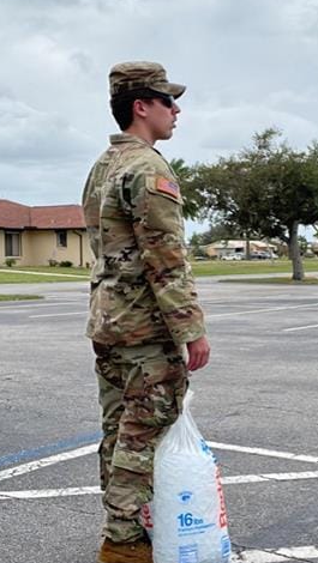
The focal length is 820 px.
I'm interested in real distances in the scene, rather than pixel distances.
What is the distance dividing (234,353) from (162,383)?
7.40m

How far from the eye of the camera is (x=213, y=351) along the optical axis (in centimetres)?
1102

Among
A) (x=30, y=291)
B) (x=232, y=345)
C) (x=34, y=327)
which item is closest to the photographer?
(x=232, y=345)

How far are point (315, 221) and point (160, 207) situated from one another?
34.7 meters

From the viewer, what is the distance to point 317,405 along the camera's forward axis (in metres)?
7.04

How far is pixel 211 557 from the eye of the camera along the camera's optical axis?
3276 mm

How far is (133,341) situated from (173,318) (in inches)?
8.9

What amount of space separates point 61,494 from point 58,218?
184 feet

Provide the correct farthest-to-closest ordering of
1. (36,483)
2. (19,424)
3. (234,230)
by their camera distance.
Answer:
(234,230)
(19,424)
(36,483)

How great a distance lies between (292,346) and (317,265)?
54734 millimetres

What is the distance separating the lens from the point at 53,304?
21184mm

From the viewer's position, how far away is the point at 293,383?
8.23 metres

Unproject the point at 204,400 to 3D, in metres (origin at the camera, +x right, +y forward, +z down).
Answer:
(0.41, 7.34, 1.08)

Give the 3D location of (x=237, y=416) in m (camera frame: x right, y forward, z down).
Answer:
(0.64, 6.61, 1.10)

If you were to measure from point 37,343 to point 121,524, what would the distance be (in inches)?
350

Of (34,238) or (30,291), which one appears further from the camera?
(34,238)

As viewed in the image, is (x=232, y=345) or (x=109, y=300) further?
(x=232, y=345)

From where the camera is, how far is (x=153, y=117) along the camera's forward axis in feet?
11.5

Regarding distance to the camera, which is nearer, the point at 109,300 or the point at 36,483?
the point at 109,300

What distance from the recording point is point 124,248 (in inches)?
134

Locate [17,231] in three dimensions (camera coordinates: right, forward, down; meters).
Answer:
(-10.13, 59.50, -3.54)

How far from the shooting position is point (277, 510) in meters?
4.14

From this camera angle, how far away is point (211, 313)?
59.2ft
